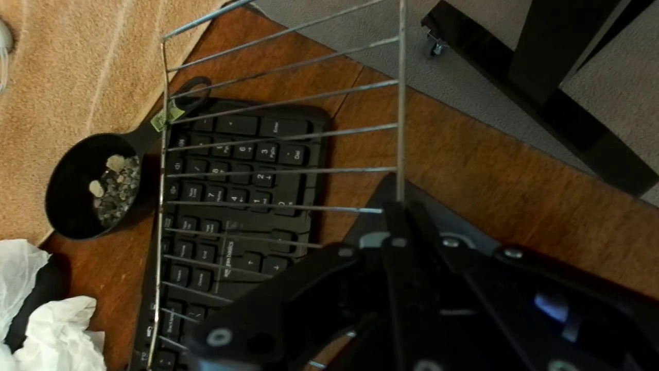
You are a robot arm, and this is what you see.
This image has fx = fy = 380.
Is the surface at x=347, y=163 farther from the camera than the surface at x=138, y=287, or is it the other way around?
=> surface at x=138, y=287
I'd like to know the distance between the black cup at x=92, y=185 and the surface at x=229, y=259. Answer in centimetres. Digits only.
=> 15.3
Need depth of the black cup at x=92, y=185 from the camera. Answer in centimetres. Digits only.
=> 33.4
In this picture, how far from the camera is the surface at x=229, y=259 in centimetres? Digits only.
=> 28.6
